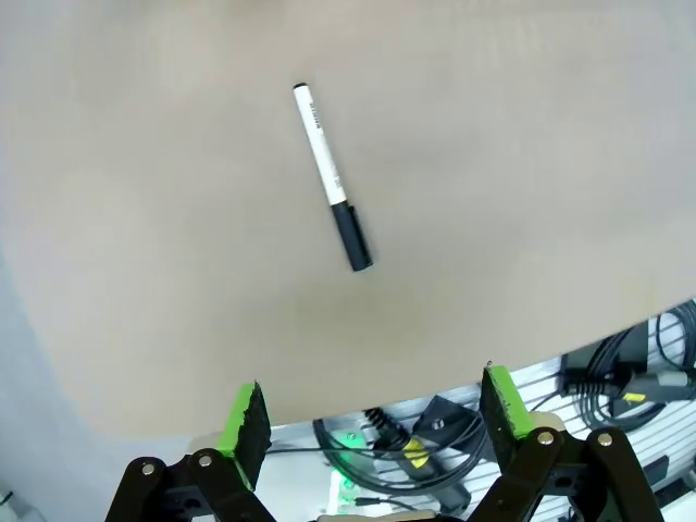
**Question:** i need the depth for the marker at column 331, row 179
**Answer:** around 10.6 in

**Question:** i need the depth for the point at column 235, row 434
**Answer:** around 4.3 in

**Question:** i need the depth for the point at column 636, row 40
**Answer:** around 8.6 in

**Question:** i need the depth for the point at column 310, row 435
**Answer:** around 19.4 in

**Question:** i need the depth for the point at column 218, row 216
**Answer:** around 11.4 in

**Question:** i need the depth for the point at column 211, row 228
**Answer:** around 11.5 in

